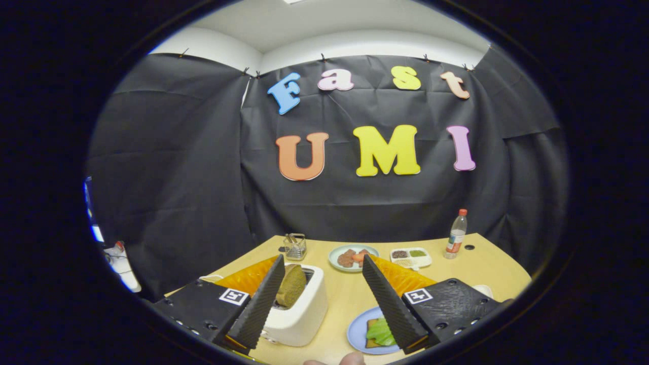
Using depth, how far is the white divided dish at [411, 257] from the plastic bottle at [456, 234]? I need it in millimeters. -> 212 mm
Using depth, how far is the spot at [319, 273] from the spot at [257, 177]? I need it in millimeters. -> 845 mm
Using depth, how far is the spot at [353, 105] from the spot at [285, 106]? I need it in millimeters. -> 452 mm
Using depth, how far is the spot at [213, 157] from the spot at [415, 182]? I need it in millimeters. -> 1179 mm
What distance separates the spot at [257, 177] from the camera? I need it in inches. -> 38.0 in
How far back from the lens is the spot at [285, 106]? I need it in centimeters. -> 95.9 cm
